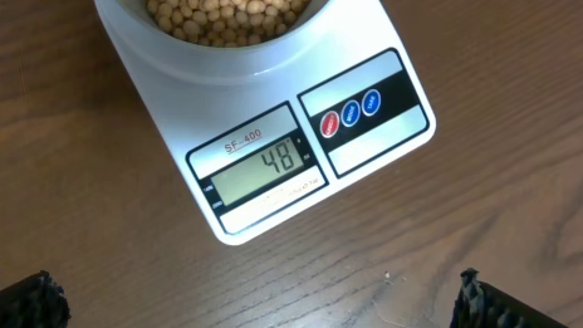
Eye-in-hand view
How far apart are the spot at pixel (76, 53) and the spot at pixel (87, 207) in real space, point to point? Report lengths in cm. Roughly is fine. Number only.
9
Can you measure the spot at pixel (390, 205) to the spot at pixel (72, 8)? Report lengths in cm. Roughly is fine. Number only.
23
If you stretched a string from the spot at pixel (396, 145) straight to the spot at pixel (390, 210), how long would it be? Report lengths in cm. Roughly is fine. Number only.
4
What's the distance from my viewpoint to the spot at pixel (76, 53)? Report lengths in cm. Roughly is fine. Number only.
24
